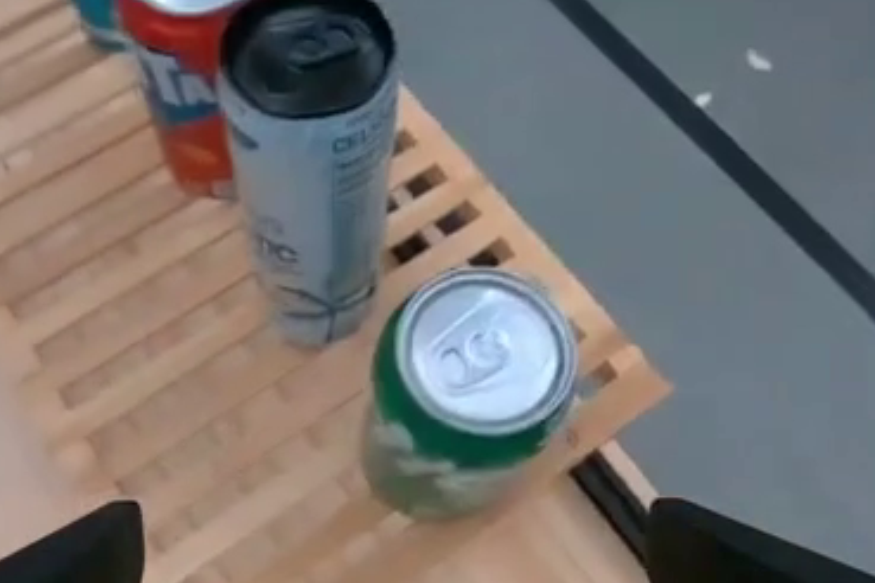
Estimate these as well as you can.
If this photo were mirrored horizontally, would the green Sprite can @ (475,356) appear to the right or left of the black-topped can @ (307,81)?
Left
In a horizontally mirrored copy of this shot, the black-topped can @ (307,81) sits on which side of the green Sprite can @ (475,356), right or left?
Right
